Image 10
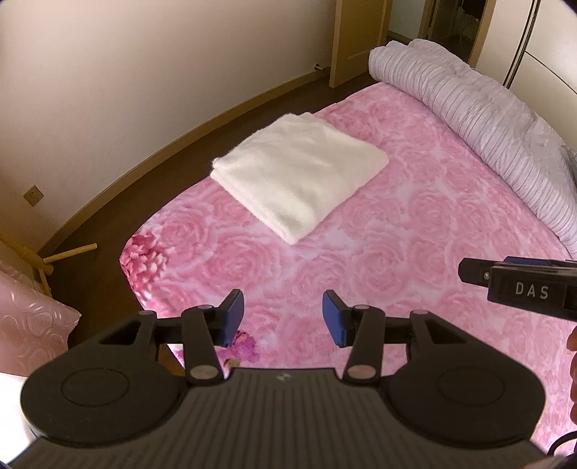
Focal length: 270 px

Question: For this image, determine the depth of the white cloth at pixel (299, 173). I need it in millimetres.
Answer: 497 mm

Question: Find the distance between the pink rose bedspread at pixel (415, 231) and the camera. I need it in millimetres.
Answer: 505 mm

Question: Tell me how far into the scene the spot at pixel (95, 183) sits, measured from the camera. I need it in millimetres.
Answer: 1053 mm

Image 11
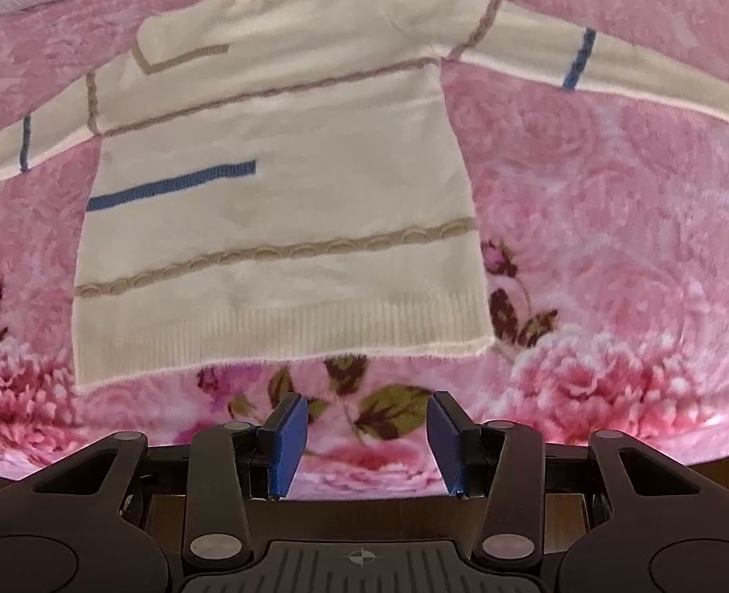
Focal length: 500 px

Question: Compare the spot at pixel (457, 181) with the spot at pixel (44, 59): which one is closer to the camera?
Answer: the spot at pixel (457, 181)

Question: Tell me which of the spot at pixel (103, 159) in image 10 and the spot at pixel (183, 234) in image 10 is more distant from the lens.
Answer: the spot at pixel (103, 159) in image 10

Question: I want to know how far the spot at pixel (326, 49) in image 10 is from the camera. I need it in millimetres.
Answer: 1593 mm

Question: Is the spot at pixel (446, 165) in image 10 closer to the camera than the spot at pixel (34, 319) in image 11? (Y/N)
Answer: N

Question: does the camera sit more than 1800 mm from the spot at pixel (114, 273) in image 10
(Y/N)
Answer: N

